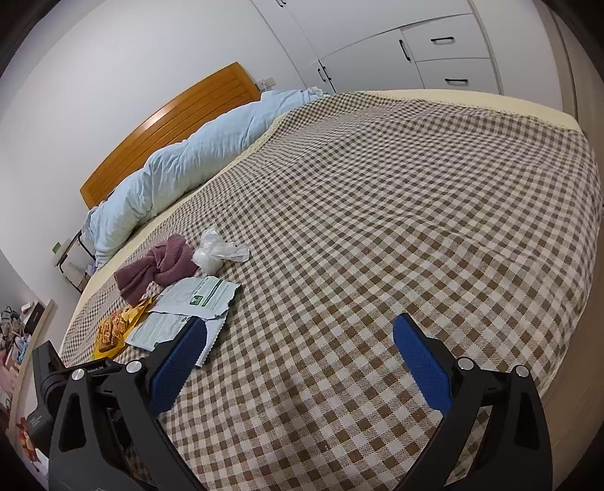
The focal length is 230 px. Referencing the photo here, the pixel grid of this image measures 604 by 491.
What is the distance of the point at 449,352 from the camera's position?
0.233 ft

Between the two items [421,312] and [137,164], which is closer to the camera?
[421,312]

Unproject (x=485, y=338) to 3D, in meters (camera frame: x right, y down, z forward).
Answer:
(0.102, 0.049, 0.091)

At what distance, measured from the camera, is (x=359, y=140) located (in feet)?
1.154

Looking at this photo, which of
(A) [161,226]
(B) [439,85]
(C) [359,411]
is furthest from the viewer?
(B) [439,85]

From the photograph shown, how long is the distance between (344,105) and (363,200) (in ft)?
1.633

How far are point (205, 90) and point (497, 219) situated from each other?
2.009 m

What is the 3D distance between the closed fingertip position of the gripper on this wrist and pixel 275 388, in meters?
0.056

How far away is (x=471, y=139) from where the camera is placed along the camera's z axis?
8.77 inches

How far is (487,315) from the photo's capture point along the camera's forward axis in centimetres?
9.9

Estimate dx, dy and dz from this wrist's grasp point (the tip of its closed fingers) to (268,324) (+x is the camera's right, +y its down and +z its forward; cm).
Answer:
(-2.6, 2.3, 4.9)

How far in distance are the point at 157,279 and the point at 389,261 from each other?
0.303 metres

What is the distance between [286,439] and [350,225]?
188mm

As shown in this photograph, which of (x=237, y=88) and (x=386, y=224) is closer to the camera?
(x=386, y=224)

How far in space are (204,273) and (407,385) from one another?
0.878 feet

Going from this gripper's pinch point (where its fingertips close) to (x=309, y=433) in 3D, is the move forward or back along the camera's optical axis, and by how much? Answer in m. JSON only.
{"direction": "back", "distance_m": 0.028}

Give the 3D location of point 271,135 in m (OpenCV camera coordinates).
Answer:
(-0.098, -0.385, 0.709)

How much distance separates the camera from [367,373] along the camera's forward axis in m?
0.114

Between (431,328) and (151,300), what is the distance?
31.9cm

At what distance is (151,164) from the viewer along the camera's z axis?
732 mm

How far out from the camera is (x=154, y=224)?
2.685ft

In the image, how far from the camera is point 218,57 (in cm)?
135.8

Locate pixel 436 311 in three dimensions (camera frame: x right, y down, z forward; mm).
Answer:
(82, 37, 120)

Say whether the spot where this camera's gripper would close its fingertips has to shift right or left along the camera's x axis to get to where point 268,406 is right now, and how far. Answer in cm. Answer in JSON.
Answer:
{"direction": "left", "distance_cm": 2.1}

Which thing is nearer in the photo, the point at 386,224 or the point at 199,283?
the point at 386,224

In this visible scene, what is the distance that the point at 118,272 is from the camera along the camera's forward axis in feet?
0.809

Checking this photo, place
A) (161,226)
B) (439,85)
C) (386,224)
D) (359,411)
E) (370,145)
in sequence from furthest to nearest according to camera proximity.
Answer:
(439,85) > (161,226) > (370,145) > (386,224) > (359,411)
